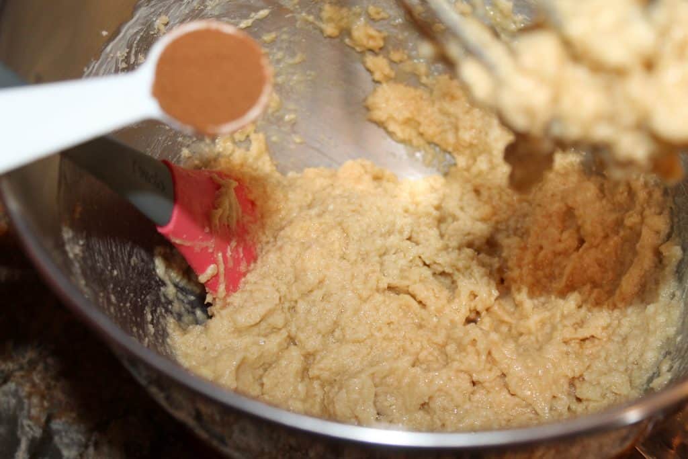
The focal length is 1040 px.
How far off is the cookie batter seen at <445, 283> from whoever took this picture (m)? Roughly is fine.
0.42 metres
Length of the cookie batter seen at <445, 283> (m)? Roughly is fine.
0.19 metres
